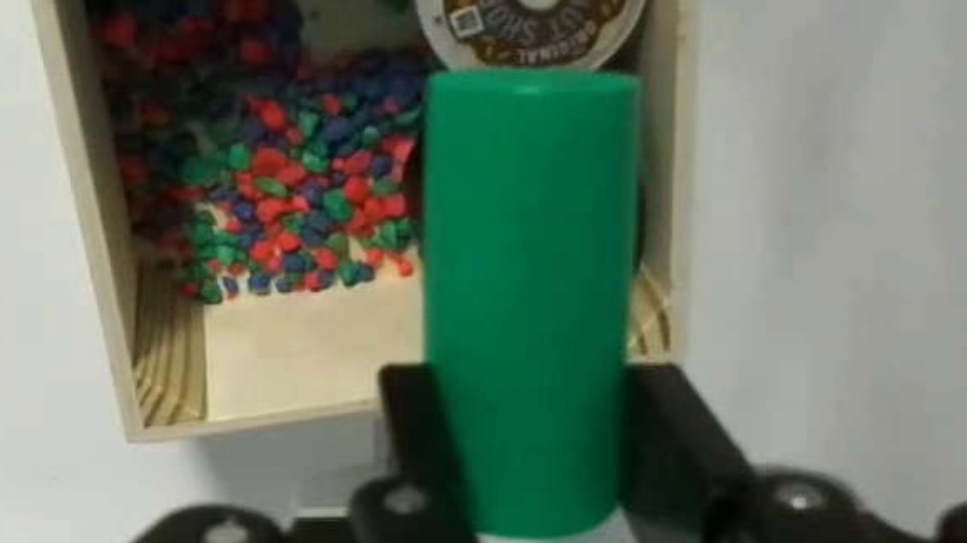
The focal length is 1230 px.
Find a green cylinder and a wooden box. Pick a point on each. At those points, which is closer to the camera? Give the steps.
Green cylinder: pixel (531, 181), depth ≈ 15.6 cm
Wooden box: pixel (255, 361), depth ≈ 30.6 cm
Compare the depths: 15.6 < 30.6
Closer: green cylinder
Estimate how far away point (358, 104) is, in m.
0.31
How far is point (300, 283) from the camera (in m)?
0.33
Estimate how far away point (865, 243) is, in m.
0.35
